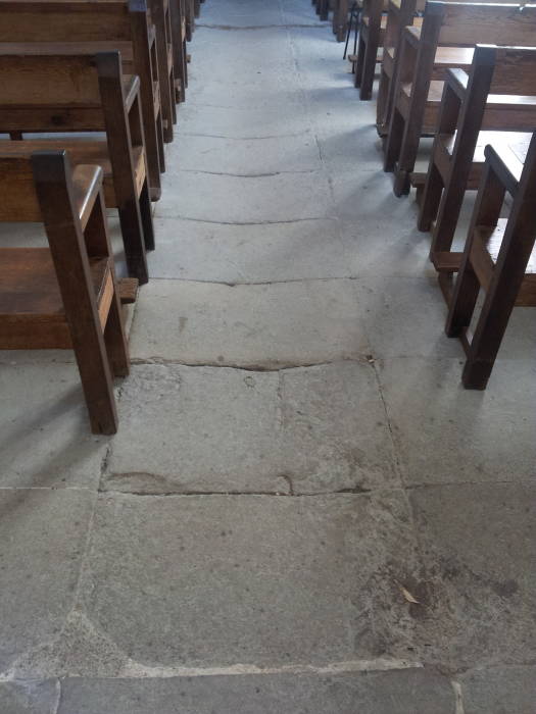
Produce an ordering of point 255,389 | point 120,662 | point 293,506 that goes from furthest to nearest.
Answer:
point 255,389
point 293,506
point 120,662

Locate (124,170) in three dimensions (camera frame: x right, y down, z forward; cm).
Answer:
(-55, -71, 234)

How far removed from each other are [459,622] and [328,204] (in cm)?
238

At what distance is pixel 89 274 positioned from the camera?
1.59 m

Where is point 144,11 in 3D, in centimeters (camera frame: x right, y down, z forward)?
(-51, -144, 255)

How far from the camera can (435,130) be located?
3012mm

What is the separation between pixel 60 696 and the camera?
4.35ft

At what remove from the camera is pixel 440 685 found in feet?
4.48

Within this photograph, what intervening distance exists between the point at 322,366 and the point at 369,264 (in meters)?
0.80

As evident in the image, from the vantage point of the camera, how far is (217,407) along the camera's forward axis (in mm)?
2057

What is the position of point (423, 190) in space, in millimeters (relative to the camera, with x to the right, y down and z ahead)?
(846, -910, 3344)

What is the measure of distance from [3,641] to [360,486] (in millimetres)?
1008

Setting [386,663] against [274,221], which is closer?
[386,663]

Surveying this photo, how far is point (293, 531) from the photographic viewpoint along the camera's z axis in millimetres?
1679

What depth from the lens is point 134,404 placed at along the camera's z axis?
205 cm

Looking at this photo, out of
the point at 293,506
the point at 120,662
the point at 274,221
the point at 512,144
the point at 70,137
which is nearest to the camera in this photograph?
the point at 120,662

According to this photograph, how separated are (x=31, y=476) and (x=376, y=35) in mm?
4254

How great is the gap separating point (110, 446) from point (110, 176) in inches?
42.7

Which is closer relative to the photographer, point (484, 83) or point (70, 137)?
point (484, 83)

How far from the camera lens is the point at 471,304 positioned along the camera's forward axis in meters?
2.34

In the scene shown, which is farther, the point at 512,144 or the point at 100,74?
the point at 512,144

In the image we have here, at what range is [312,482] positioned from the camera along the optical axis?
5.96 ft

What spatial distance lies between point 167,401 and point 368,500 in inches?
29.2
